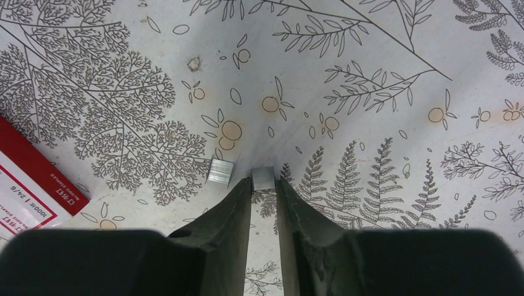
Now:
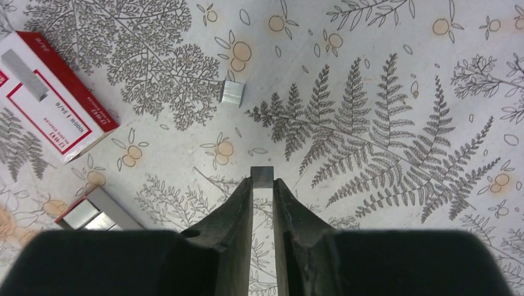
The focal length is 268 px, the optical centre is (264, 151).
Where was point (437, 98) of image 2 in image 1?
[427, 179]
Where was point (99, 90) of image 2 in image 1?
[65, 164]
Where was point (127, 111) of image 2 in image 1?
[99, 186]
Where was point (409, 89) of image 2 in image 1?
[401, 170]
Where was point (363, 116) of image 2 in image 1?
[355, 194]
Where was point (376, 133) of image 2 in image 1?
[366, 209]
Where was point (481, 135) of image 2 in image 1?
[464, 211]
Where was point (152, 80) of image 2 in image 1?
[129, 155]
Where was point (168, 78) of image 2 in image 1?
[147, 153]
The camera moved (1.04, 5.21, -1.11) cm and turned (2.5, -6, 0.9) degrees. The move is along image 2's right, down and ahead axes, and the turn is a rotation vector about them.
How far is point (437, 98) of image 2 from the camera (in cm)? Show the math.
In image 1: (427, 179)
Lens distortion: small
Corrected for the turn = (427, 179) rotated by (-2.5, 6, -0.9) degrees = (470, 190)
Parallax in y = 190 - 98 = 92 px
Pixels from centre = 190 - 151 = 39 px
Depth = (focal length * move down - pixels from centre * move ahead) / parallax = (268 * 5.21 - 39 * (-1.11)) / 92 = (1396.28 - (-43.29)) / 92 = 1439.57 / 92 = 15.6 cm
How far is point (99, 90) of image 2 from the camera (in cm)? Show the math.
In image 1: (65, 164)
Lens distortion: small
Corrected for the turn = (65, 164) rotated by (-2.5, 6, -0.9) degrees = (105, 177)
Parallax in y = 177 - 90 = 87 px
Pixels from centre = 177 - 151 = 26 px
Depth = (focal length * move down - pixels from centre * move ahead) / parallax = (268 * 5.21 - 26 * (-1.11)) / 87 = (1396.28 - (-28.86)) / 87 = 1425.14 / 87 = 16.4 cm
